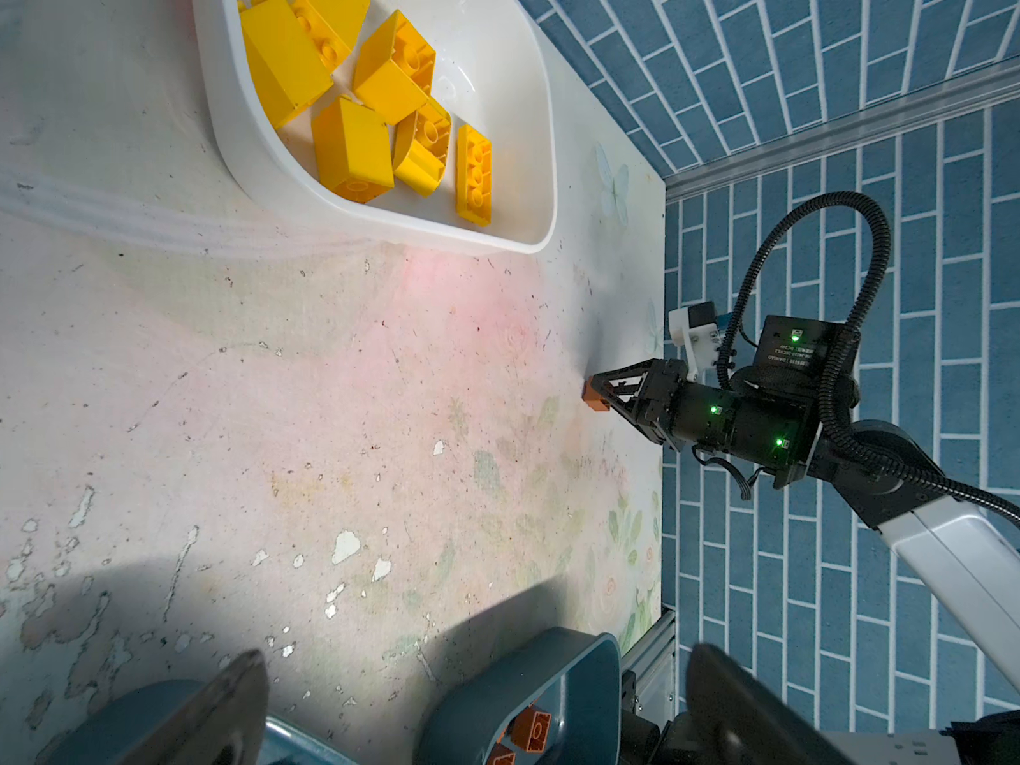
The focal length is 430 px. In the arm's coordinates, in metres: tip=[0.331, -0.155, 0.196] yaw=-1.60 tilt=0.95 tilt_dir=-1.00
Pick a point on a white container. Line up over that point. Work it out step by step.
White container: pixel (489, 81)
Spot straight below the gripper: (186, 533)
Offset right in the image ≈ 0.202 m
Offset up in the image ≈ 0.312 m
Image right, in the arm's axes = (cos(yaw), sin(yaw)) = (cos(-1.60), sin(-1.60)) = (-0.029, -1.000)
Image up, in the arm's axes = (-sin(yaw), cos(yaw)) = (1.000, -0.029)
Move = offset right · image right + offset up · image up = 0.202 · (-0.029, -1.000) + 0.312 · (1.000, -0.029) = (0.306, -0.211) m
Target = tip + move = (0.331, -0.155) + (0.306, -0.211) = (0.637, -0.366) m
Distance to move = √(0.306² + (-0.211)²) = 0.372 m
Lined up before moving (within 0.02 m)? 0.372 ≥ 0.02, so no
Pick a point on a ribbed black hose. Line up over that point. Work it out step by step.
Ribbed black hose: pixel (838, 434)
Spot straight below the gripper: (186, 533)
Offset right in the image ≈ 0.359 m
Offset up in the image ≈ 0.041 m
Image right, in the arm's axes = (cos(yaw), sin(yaw)) = (cos(-1.60), sin(-1.60)) = (-0.029, -1.000)
Image up, in the arm's axes = (-sin(yaw), cos(yaw)) = (1.000, -0.029)
Move = offset right · image right + offset up · image up = 0.359 · (-0.029, -1.000) + 0.041 · (1.000, -0.029) = (0.031, -0.360) m
Target = tip + move = (0.331, -0.155) + (0.031, -0.360) = (0.362, -0.515) m
Distance to move = √(0.031² + (-0.360)²) = 0.361 m
Lined up before moving (within 0.02 m)? 0.361 ≥ 0.02, so no
